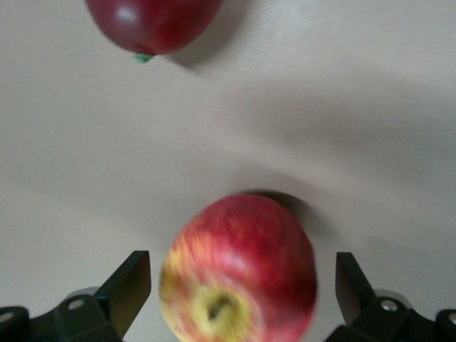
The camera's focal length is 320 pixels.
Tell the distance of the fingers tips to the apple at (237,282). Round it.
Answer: approx 4 cm
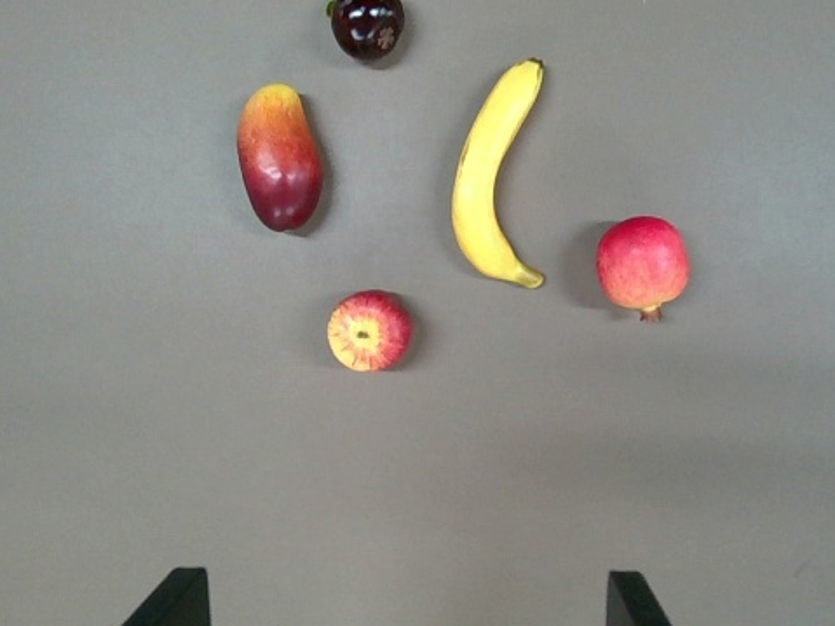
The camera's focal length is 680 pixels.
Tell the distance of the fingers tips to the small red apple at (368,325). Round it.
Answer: approx 41 cm
